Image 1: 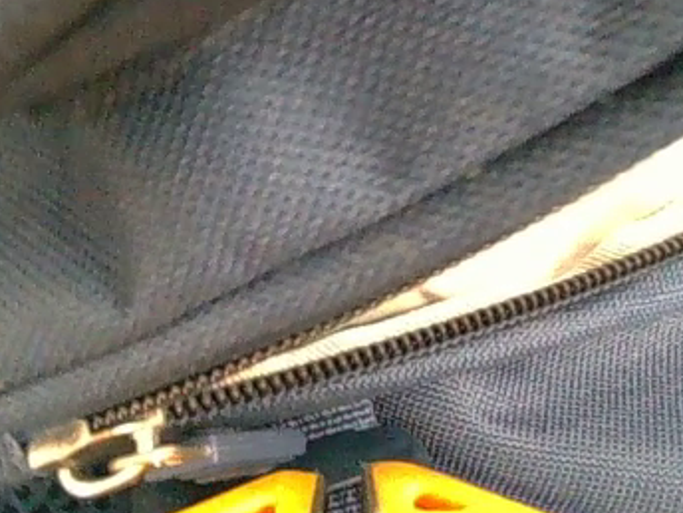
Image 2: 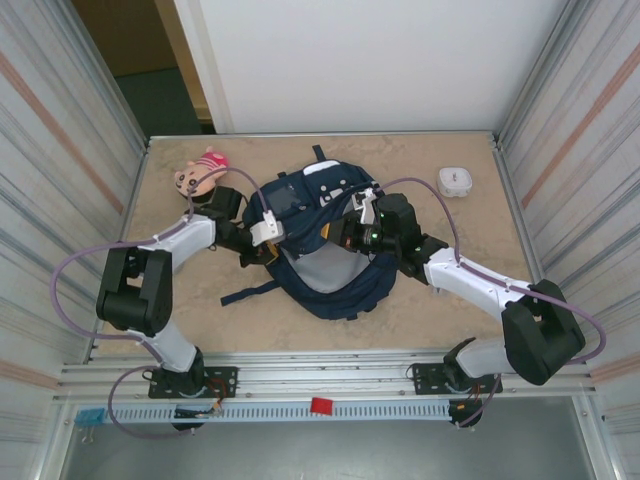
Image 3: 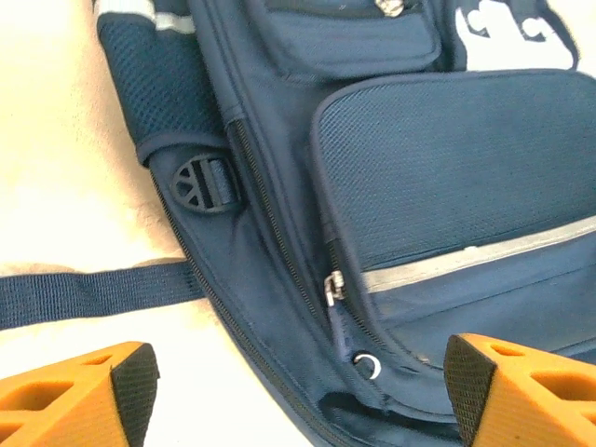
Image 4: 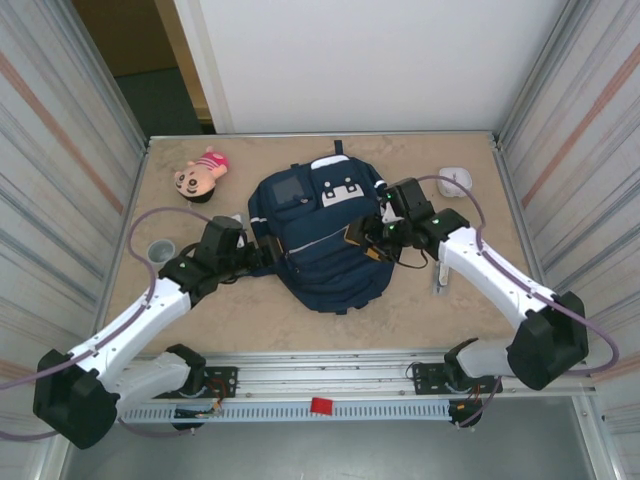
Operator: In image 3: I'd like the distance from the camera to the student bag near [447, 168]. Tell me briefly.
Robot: Maybe 197 millimetres.
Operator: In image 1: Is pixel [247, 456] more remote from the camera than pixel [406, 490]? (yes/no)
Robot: Yes.
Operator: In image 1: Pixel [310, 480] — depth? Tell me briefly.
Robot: 87 millimetres from the camera.
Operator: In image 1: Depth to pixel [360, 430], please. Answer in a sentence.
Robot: It's 114 millimetres away.
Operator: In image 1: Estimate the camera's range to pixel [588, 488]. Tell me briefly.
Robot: Around 125 millimetres.
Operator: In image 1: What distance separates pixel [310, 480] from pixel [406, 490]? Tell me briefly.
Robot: Looks like 11 millimetres.
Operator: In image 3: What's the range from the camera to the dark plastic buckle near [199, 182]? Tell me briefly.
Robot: About 184 millimetres.
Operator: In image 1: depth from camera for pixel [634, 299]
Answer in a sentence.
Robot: It's about 116 millimetres away.
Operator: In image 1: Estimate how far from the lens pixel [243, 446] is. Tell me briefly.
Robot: Around 106 millimetres.
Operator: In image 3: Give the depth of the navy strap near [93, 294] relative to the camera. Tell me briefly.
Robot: 191 millimetres, roughly.
